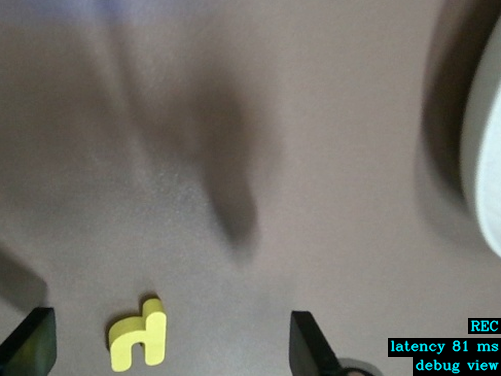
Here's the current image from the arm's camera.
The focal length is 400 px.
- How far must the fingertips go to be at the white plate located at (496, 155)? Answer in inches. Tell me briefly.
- Around 6.2in to the white plate located at (496, 155).
